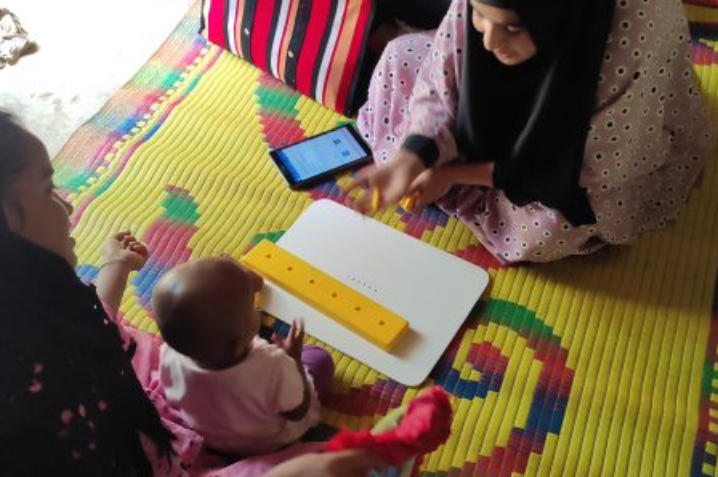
the tablet at (321,156) camera depth = 214 centimetres
distance from camera to the woman in black hijab at (545,87) = 170 centimetres
